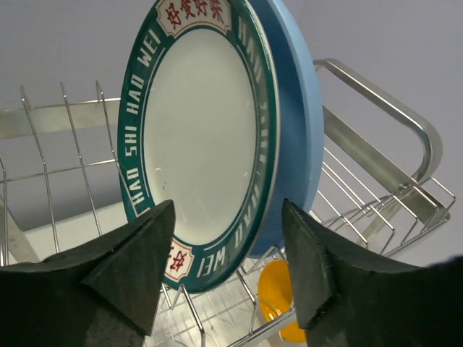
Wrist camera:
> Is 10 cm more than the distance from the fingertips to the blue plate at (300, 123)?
Yes
